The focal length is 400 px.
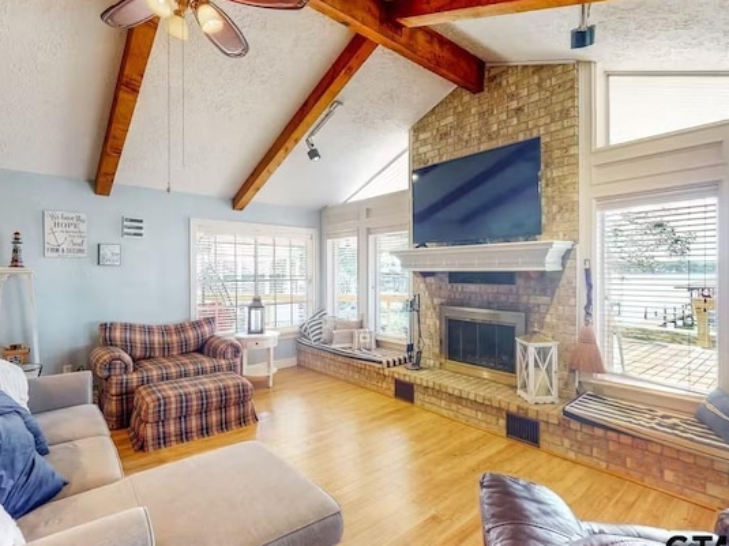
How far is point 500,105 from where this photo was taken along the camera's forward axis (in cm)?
363

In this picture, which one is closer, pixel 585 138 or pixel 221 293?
pixel 585 138

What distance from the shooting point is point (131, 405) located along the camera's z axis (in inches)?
138

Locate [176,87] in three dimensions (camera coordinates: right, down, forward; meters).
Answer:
(-1.55, -1.53, 3.26)

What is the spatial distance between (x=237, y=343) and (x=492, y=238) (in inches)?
108

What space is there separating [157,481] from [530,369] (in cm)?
265

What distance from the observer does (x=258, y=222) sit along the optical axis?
17.7ft

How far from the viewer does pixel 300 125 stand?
12.4 feet

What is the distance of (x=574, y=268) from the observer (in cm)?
319

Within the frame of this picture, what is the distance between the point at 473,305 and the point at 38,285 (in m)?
4.25

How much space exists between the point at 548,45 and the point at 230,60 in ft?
7.98

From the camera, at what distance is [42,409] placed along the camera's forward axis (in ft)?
8.51

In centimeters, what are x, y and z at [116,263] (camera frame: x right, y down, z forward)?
(-267, -11, 428)

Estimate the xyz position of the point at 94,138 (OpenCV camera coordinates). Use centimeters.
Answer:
(-248, -124, 365)

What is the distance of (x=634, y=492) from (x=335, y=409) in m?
2.43

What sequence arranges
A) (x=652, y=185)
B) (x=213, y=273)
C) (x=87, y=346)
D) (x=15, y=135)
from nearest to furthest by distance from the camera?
(x=652, y=185)
(x=15, y=135)
(x=87, y=346)
(x=213, y=273)

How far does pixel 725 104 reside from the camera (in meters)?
2.64

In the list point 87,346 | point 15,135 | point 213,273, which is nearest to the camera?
point 15,135

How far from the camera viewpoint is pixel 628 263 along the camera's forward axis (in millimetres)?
3019

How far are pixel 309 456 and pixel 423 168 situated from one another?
2.98m

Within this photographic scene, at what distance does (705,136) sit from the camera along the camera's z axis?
260 cm

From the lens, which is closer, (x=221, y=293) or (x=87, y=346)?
(x=87, y=346)
